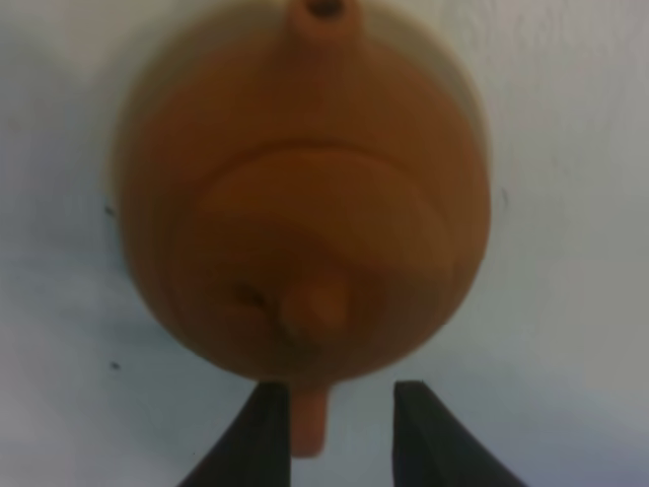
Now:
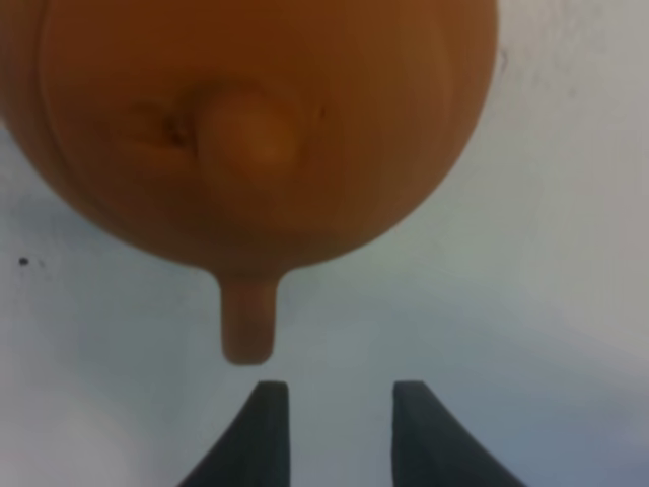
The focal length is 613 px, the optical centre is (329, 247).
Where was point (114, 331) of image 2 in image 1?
[182, 420]
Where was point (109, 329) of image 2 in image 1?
[178, 418]
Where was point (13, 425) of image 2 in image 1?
out of view
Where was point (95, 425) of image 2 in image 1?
out of view
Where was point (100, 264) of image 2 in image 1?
[175, 364]
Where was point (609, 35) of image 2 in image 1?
[591, 174]
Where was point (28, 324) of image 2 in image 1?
[113, 415]
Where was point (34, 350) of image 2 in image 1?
[116, 437]
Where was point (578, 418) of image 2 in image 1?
out of view
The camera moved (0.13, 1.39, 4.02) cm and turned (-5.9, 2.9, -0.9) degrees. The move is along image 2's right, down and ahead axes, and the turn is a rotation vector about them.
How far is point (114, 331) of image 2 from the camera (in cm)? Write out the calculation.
Match in image 1: (182, 420)
Lens distortion: small
Without the rotation = (182, 420) rotated by (5.9, -2.9, 0.9) degrees = (150, 353)
Shift in x = 150 - 114 = 36 px
Pixels from centre = 150 - 329 = -179 px
Depth = (focal length · move right - pixels from centre · move ahead) / shift = (613 · 0.13 - (-179) · 4.02) / 36 = (79.69 - (-719.58)) / 36 = 799.27 / 36 = 22.2 cm
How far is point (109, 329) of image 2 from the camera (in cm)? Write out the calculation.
Match in image 1: (178, 418)
Lens distortion: small
Without the rotation = (178, 418) rotated by (5.9, -2.9, 0.9) degrees = (146, 351)
Shift in x = 146 - 109 = 37 px
Pixels from centre = 146 - 329 = -183 px
Depth = (focal length · move right - pixels from centre · move ahead) / shift = (613 · 0.13 - (-183) · 4.02) / 37 = (79.69 - (-735.66)) / 37 = 815.35 / 37 = 22.0 cm
